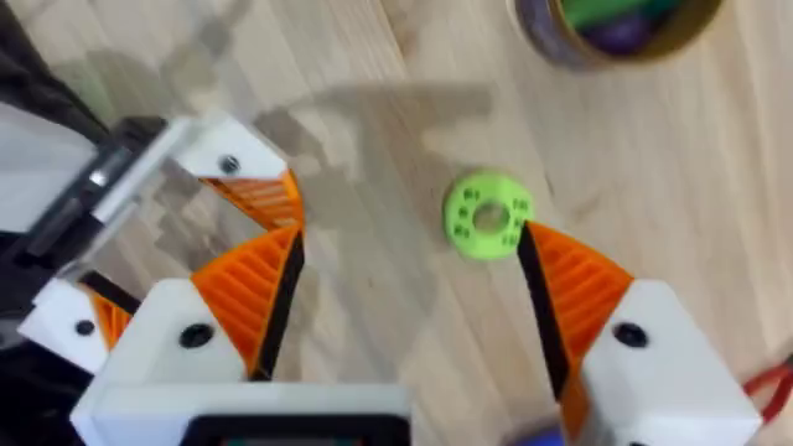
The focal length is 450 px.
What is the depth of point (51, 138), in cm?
21.4
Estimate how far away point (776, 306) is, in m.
0.54
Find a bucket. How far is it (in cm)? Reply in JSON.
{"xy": [568, 47], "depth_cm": 36.8}
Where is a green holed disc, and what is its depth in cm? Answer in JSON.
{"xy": [488, 206], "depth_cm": 46.2}
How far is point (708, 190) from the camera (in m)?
0.49
